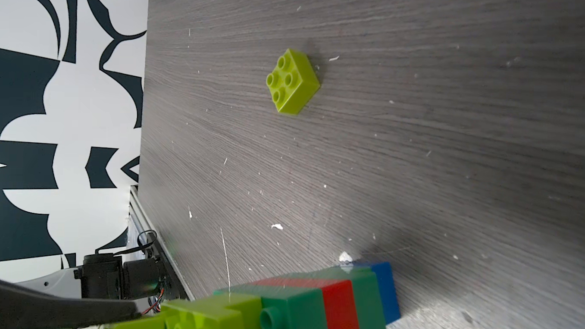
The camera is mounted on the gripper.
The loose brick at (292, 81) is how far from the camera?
21.3 centimetres

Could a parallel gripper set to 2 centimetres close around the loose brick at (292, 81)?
no

